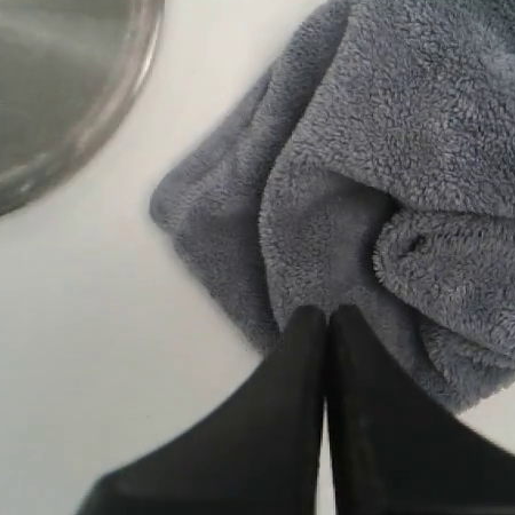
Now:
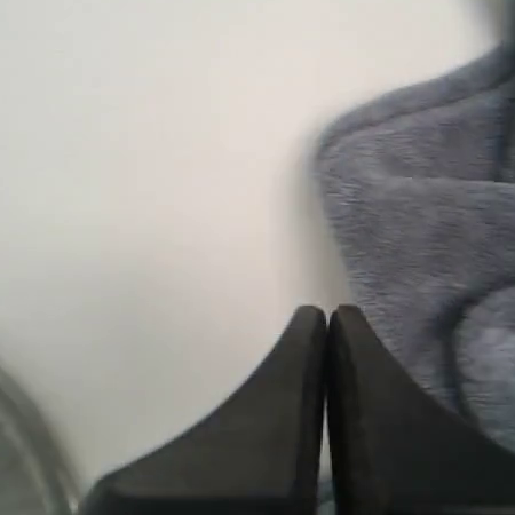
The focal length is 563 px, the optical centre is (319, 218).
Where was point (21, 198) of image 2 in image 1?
out of view
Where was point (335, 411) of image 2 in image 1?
on the gripper
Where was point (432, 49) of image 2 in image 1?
out of view
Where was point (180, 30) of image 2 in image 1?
out of view
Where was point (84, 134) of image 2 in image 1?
out of view
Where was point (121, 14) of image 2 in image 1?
out of view
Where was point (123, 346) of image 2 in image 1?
out of view
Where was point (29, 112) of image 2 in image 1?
out of view
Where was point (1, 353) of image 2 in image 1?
out of view
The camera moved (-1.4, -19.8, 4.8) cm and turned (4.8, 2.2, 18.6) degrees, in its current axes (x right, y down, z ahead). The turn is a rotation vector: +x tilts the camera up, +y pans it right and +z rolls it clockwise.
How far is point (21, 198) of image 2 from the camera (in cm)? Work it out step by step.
Match in image 1: out of view, so can't triangulate
Depth ~ 28.1 cm
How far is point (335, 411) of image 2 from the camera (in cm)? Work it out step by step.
Match in image 1: it moves with the camera, so can't triangulate
Depth ~ 9.7 cm
